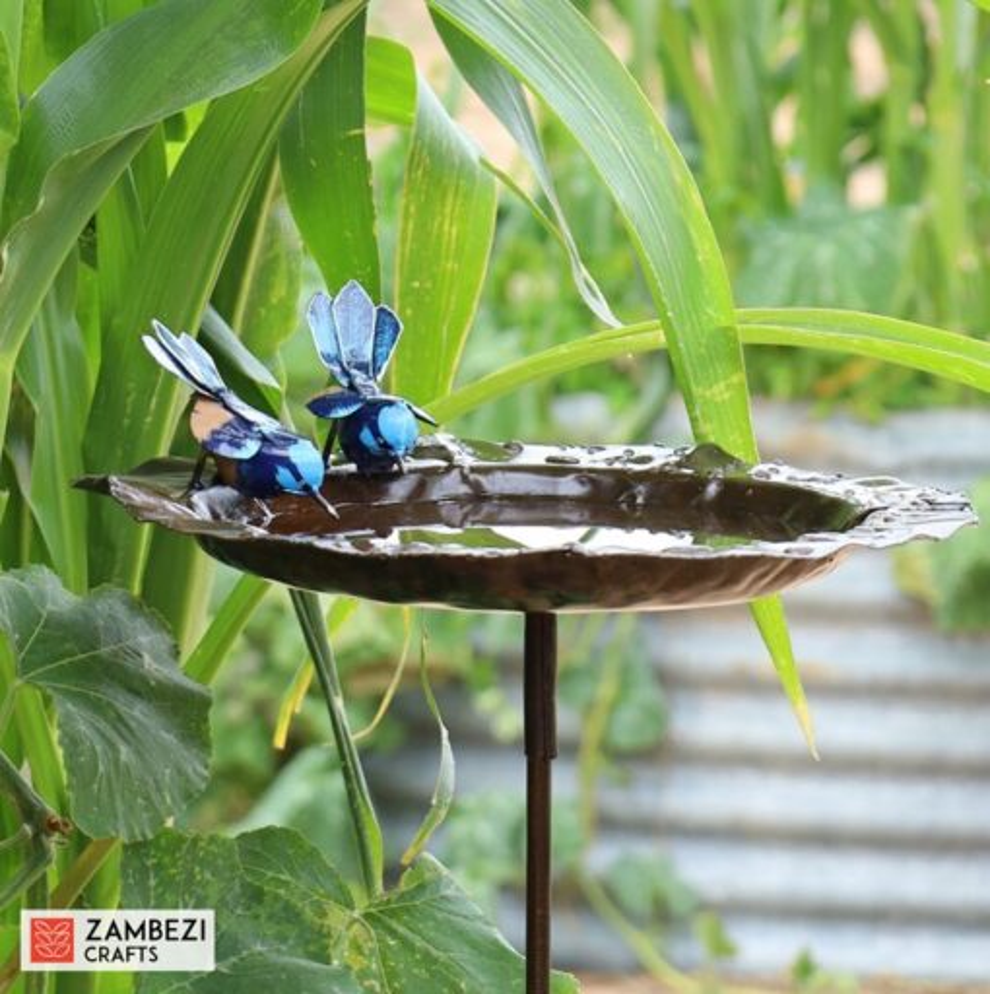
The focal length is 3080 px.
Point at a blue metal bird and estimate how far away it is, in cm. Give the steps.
Pixel: (360, 377)
Endpoints: (342, 290), (381, 470)
Apparent span = √((381 - 342)² + (470 - 290)²) = 184 px
Actual span ≈ 8.0 cm
Depth = focal length × actual span / apparent span = 3080 × 8.0 / 184 = 133.9 cm
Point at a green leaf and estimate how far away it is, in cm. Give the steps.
Pixel: (439, 249)
Endpoints: (428, 86), (428, 397)
Apparent span = 397 - 86 = 311 px
Actual span ≈ 15.4 cm
Depth = focal length × actual span / apparent span = 3080 × 15.4 / 311 = 152.5 cm
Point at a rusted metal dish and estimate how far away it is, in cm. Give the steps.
Pixel: (552, 529)
Endpoints: (94, 490), (971, 521)
Apparent span = √((971 - 94)² + (521 - 490)²) = 878 px
Actual span ≈ 36.9 cm
Depth = focal length × actual span / apparent span = 3080 × 36.9 / 878 = 129.4 cm
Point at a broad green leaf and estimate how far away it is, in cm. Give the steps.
Pixel: (57, 426)
Endpoints: (65, 266), (72, 589)
Apparent span = √((72 - 65)² + (589 - 266)²) = 323 px
Actual span ≈ 14.8 cm
Depth = focal length × actual span / apparent span = 3080 × 14.8 / 323 = 141.1 cm
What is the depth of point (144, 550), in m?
1.45
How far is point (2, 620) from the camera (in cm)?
127.2
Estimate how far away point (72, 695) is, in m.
1.29
